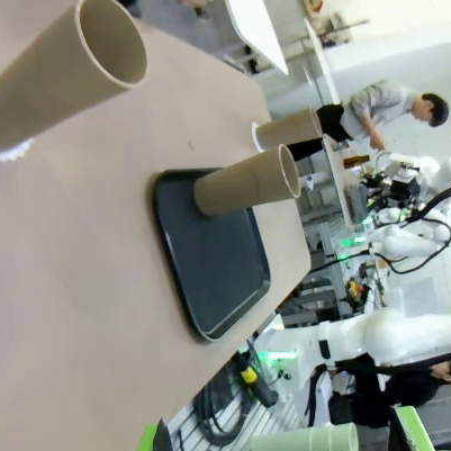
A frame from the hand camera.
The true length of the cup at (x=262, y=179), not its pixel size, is 17.3 centimetres.
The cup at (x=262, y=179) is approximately 7.0 centimetres in width.
